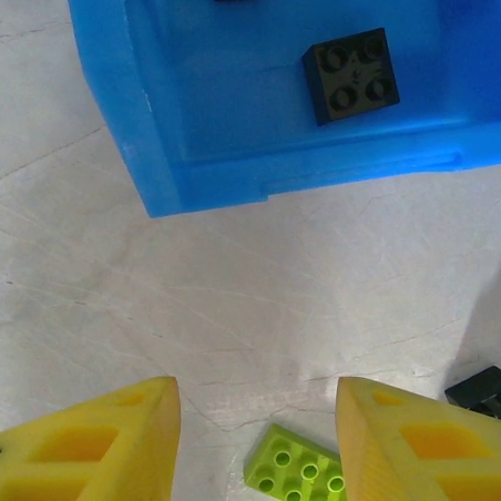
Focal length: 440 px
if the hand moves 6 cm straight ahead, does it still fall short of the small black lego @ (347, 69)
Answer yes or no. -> yes
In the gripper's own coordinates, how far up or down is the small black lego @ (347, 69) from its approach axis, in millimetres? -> up 56 mm
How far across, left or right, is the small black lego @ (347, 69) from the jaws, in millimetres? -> right 39 mm
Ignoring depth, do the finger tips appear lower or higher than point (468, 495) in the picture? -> higher
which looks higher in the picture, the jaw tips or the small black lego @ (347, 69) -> the small black lego @ (347, 69)
